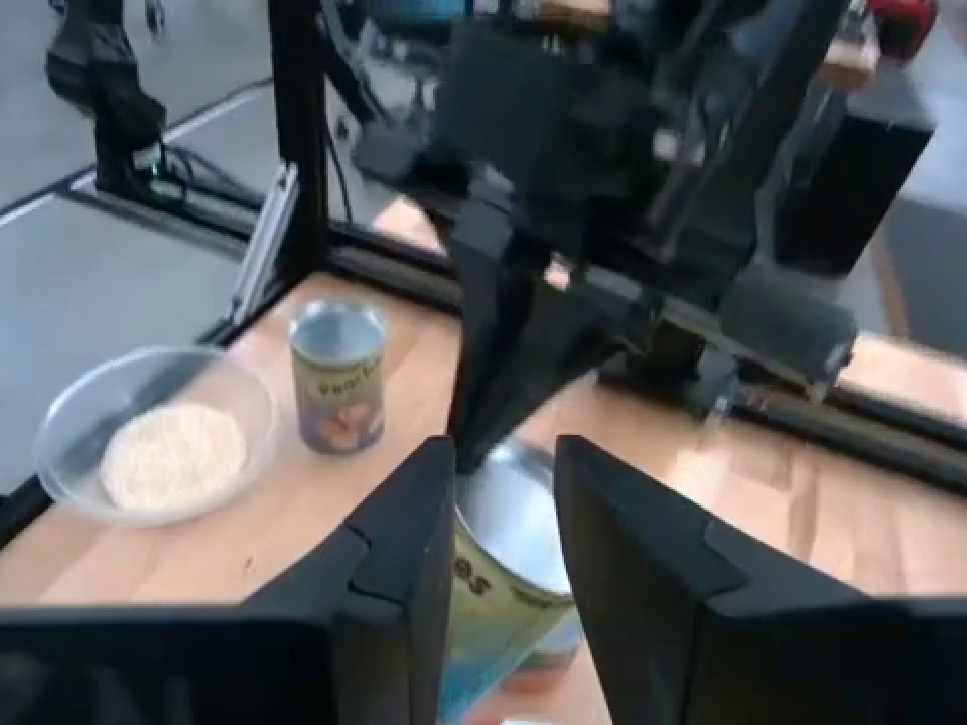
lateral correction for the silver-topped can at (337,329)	left
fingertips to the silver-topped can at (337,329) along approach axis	337 millimeters
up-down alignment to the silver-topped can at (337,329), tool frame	83 millimeters down
